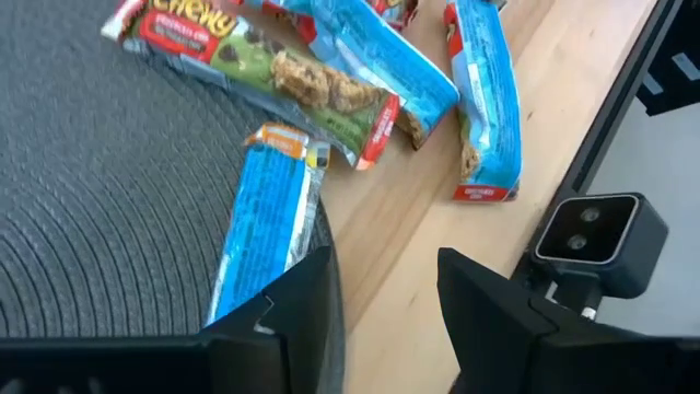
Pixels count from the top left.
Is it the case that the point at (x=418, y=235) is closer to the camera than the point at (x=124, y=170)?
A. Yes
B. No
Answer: B.
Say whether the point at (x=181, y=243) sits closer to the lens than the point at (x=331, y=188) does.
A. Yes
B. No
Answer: A.
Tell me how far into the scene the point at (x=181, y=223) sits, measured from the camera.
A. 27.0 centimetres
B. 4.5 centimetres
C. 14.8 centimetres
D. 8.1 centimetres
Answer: C.
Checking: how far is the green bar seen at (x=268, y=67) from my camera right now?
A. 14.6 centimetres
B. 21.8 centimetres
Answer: A.
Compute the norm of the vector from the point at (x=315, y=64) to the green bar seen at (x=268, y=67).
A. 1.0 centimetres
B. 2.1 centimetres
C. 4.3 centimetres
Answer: B.
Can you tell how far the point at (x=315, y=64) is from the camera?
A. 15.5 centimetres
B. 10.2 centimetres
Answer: A.
